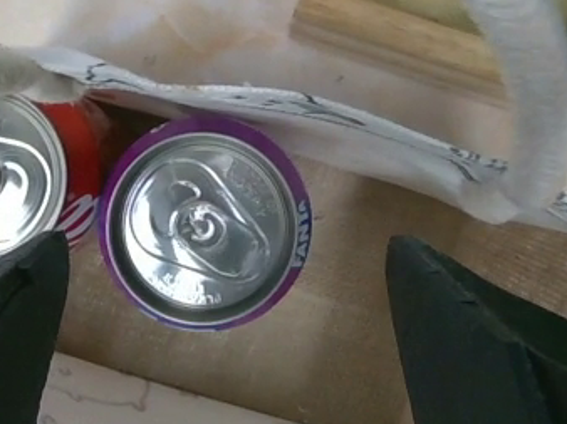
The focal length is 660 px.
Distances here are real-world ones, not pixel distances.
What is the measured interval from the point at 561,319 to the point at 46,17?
262mm

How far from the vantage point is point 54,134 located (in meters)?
0.180

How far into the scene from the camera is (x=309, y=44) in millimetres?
296

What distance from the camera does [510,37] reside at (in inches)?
3.24

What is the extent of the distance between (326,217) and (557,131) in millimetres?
202

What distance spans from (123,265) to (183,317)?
0.074 ft

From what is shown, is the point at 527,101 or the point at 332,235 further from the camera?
the point at 332,235

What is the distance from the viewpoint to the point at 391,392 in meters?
0.309

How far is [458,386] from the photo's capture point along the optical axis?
0.105 meters

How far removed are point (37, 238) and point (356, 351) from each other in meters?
0.202

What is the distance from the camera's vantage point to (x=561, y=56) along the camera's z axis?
0.087 metres

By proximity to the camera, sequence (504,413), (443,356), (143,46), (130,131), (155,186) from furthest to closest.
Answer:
(143,46) → (130,131) → (155,186) → (443,356) → (504,413)

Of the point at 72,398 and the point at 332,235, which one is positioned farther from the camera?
the point at 332,235

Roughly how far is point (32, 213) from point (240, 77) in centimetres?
13.9

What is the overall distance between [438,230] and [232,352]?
0.108 meters

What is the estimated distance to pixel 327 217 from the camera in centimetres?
30.0

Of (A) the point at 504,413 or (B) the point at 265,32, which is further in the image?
(B) the point at 265,32

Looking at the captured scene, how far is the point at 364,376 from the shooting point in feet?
1.009

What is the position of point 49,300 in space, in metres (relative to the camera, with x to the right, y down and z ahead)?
(-0.048, 0.018, 0.133)

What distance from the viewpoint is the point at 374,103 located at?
11.82 inches

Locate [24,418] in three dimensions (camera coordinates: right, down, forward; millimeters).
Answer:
(-47, 37, 119)

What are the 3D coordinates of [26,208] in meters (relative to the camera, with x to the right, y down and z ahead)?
(-0.072, -0.001, 0.181)

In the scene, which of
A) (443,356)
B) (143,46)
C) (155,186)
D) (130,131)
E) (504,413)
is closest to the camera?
(504,413)
